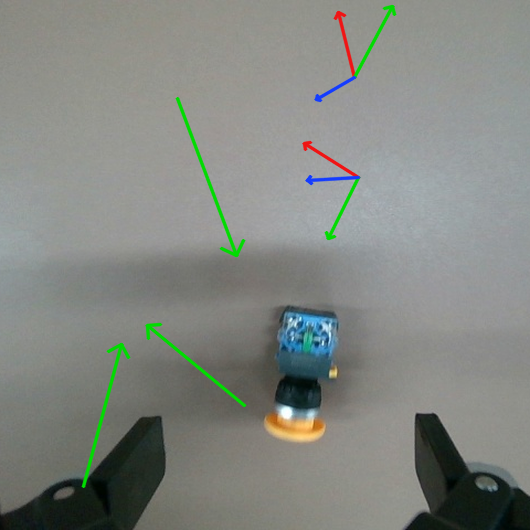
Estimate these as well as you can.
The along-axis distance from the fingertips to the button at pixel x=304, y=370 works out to 92 mm.
